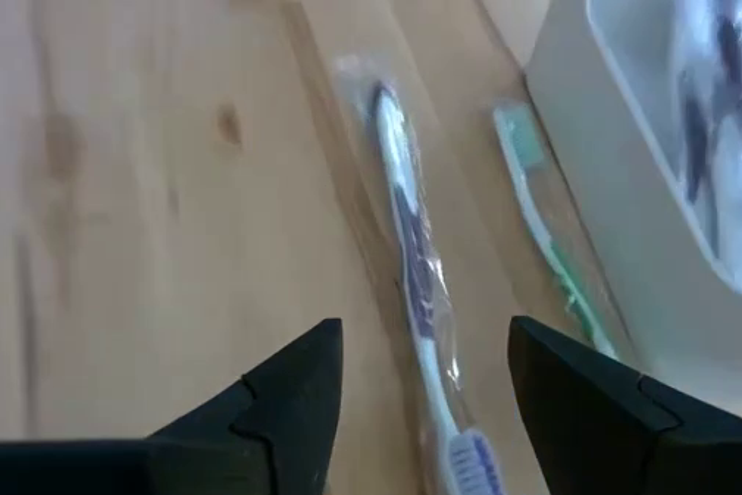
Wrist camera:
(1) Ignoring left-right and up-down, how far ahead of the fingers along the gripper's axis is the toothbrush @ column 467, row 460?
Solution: Approximately 2.3 cm
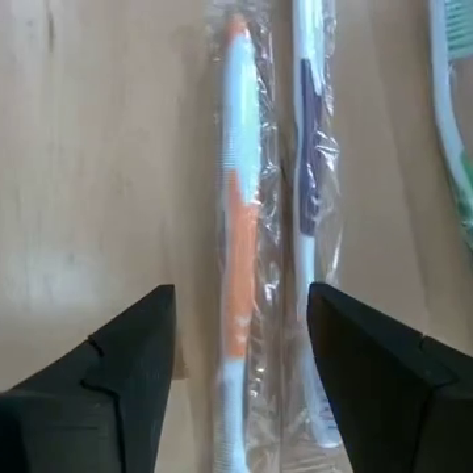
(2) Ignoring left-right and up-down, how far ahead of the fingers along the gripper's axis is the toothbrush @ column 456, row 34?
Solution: Approximately 7.8 cm
